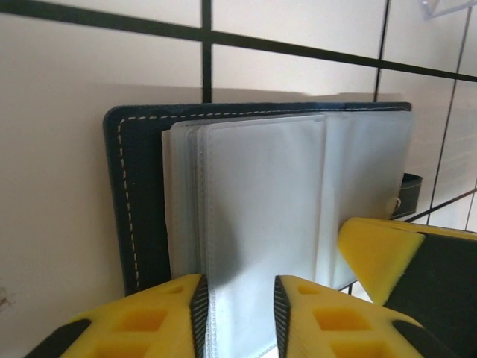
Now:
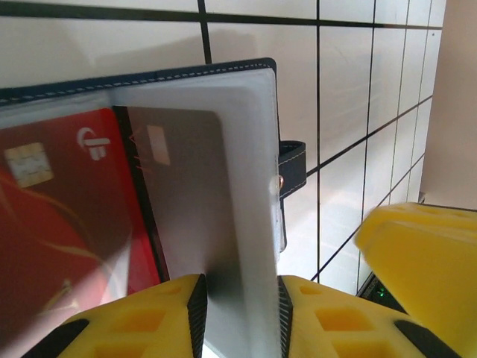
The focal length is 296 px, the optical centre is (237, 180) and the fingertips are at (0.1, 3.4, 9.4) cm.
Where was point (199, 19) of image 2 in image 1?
[376, 65]
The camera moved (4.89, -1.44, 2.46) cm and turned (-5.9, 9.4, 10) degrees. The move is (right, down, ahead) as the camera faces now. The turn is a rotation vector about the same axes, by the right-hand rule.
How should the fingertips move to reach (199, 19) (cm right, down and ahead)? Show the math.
In image 1: (376, 65)
Lens distortion: small
Corrected for the turn = (376, 65) rotated by (5.9, -9.4, -10) degrees = (302, 18)
Disparity in x = 302 − 199 = 103 px
Pixels from centre = 302 − 237 = 65 px
Depth = (focal length × move right − pixels from centre × move ahead) / disparity = (296 × 4.89 − 65 × 2.46) / 103 = (1447.44 − 159.9) / 103 = 1287.54 / 103 = 12.5 cm
Right of the camera = (x − centre x) × depth / focal length = (199 − 237) × 12.5 / 296 = -1.6 cm
Down from the camera = (y − centre y) × depth / focal length = (19 − 180) × 12.5 / 296 = -6.8 cm
Offset = (right, down, depth) − fingertips = (-1.6, -6.8, 12.5) − (0.1, 3.4, 9.4) = (-1.7, -10.2, 3.1) cm
Between the fingers? no
